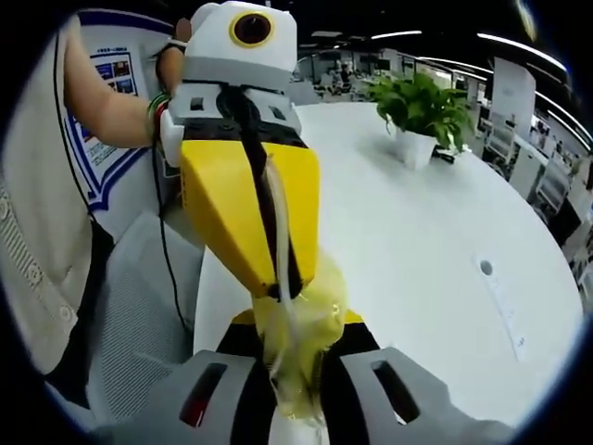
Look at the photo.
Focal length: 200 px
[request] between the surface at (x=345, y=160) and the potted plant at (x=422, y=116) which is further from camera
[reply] the surface at (x=345, y=160)
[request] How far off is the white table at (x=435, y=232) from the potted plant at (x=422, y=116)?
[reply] 13 in
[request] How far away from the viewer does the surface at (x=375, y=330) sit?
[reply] 10 in
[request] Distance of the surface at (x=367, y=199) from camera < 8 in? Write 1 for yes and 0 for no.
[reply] 0
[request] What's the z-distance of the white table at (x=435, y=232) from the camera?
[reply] 15 in
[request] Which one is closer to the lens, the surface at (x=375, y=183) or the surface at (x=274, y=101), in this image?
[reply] the surface at (x=274, y=101)
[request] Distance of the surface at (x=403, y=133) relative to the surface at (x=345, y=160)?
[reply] 9 in
